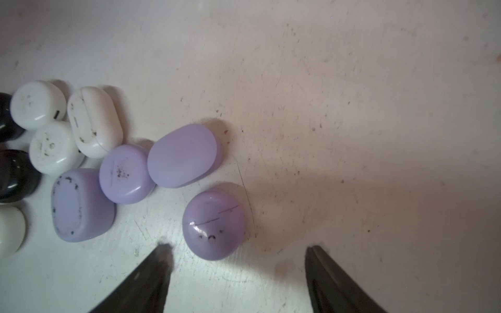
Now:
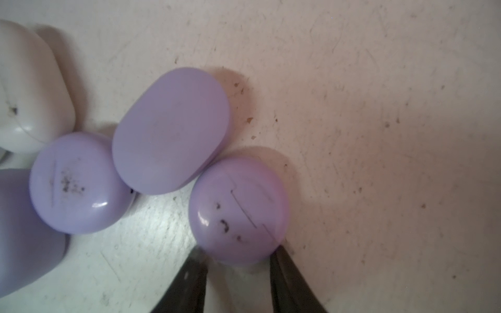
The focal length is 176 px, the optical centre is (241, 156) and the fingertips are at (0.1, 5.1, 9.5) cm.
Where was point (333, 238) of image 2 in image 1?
[282, 206]
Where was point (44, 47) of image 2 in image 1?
[108, 98]
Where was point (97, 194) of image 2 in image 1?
[135, 180]
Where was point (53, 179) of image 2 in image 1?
[112, 170]
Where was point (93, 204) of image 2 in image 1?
[133, 186]
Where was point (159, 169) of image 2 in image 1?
[172, 173]
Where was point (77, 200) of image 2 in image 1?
[124, 181]
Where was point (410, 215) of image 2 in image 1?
[333, 188]
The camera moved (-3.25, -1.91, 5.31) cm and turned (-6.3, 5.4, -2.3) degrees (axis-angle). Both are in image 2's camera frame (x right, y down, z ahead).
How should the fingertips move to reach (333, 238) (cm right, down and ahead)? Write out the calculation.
Same point in image 1: (282, 206)
Lens distortion: small
Without the rotation = (282, 206) rotated by (6.3, -5.4, 2.3) degrees = (262, 186)
Disparity in x = 262 − 333 = -71 px
Pixels from centre = 262 − 241 = 21 px
Depth = (focal length × move right − pixels from centre × move ahead) ÷ disparity = (176 × (-3.25) − 21 × 5.31) ÷ (-71) = (-572 − 111.51) ÷ (-71) = -683.51 ÷ (-71) = 9.6 cm
Right of the camera ≈ 5.1 cm
Down from the camera ≈ 4.2 cm
From the fingertips = (right, down, depth) − fingertips = (5.1, 4.2, 9.6) − (0.1, 5.1, 9.5) = (5.0, -0.9, 0.1) cm
Between the fingers? maybe
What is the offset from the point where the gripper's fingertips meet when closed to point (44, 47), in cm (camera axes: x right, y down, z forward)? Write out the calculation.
Same point in image 1: (108, 98)
Lens distortion: small
Without the rotation = (108, 98) rotated by (6.3, -5.4, 2.3) degrees = (76, 63)
Disparity in x = 76 − 44 = 32 px
Pixels from centre = 76 − 241 = -165 px
Depth = (focal length × move right − pixels from centre × move ahead) ÷ disparity = (176 × (-3.25) − (-165) × 5.31) ÷ 32 = (-572 − (-876.15)) ÷ 32 = 304.15 ÷ 32 = 9.5 cm
Right of the camera ≈ -10.7 cm
Down from the camera ≈ -5.5 cm
From the fingertips = (right, down, depth) − fingertips = (-10.7, -5.5, 9.5) − (0.1, 5.1, 9.5) = (-10.8, -10.6, 0.0) cm
Between the fingers? no
